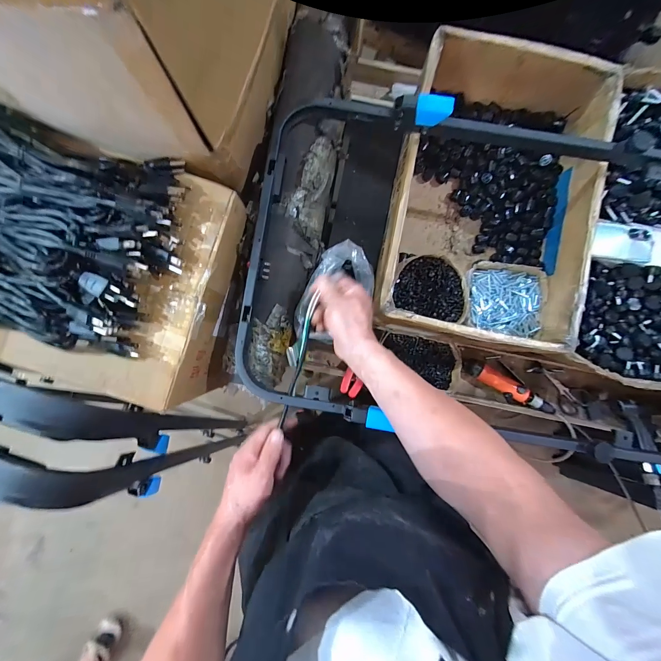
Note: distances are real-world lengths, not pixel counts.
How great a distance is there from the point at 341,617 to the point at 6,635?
6.934 ft

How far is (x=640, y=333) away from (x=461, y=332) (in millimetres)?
470

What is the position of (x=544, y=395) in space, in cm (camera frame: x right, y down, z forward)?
(53.3, 16.3, 79.6)

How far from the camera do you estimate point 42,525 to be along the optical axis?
140.6cm

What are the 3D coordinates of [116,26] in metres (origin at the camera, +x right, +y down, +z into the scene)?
(-0.185, -0.263, 0.277)

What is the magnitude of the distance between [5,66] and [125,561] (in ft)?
6.03

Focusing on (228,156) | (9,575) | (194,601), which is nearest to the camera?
(194,601)

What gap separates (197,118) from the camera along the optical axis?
1.290 feet

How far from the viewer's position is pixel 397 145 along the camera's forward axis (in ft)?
2.25

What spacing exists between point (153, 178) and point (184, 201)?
0.05 metres

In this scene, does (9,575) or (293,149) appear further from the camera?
(9,575)

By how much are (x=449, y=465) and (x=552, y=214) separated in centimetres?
62.4

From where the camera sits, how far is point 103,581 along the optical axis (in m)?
1.42

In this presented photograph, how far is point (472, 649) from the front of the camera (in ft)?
0.65

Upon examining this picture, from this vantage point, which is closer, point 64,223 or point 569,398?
point 64,223

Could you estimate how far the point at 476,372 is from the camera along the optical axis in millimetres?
735

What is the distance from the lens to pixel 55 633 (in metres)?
1.40

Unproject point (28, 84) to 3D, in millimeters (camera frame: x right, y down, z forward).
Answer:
(-352, -287, 373)

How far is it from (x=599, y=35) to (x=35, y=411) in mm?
2133

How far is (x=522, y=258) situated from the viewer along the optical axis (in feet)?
2.33

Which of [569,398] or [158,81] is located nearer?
[158,81]

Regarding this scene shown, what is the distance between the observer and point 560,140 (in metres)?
0.58

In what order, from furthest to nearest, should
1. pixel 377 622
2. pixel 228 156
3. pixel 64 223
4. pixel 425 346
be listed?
pixel 425 346
pixel 228 156
pixel 64 223
pixel 377 622
